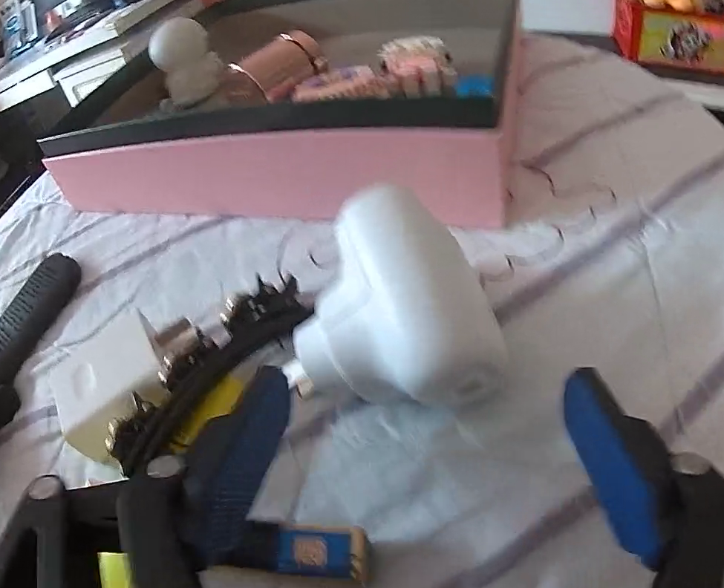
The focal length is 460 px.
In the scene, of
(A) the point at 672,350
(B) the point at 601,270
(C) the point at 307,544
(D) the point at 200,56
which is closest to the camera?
(C) the point at 307,544

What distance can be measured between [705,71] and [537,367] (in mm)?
1144

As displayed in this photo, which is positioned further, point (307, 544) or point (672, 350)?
point (672, 350)

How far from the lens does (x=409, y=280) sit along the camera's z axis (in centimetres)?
10.9

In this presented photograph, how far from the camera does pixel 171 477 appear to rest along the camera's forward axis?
0.074m

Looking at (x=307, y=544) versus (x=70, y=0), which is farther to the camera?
(x=70, y=0)

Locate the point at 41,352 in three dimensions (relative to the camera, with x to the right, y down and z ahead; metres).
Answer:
(-0.162, 0.032, 0.188)

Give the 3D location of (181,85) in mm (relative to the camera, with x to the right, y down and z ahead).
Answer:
(-142, -153, 303)

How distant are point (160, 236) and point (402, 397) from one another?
0.516ft

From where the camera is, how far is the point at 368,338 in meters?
0.116

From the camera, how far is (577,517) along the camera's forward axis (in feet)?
0.332

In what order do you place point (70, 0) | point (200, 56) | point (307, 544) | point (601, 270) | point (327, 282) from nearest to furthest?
1. point (307, 544)
2. point (601, 270)
3. point (327, 282)
4. point (200, 56)
5. point (70, 0)

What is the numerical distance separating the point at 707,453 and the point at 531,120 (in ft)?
0.604

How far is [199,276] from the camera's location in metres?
0.197

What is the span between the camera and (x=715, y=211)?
5.95 inches

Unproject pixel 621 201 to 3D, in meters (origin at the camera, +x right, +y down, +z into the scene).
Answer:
(0.109, -0.038, 0.167)

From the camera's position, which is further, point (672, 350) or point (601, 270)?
point (601, 270)

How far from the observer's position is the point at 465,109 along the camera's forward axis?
0.464 feet

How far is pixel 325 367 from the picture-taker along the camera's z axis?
0.125 m

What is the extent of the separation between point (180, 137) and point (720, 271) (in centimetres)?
23.5

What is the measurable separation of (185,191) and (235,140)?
0.053 m

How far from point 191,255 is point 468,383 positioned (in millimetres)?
150

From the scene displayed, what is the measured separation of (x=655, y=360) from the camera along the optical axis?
4.80 inches
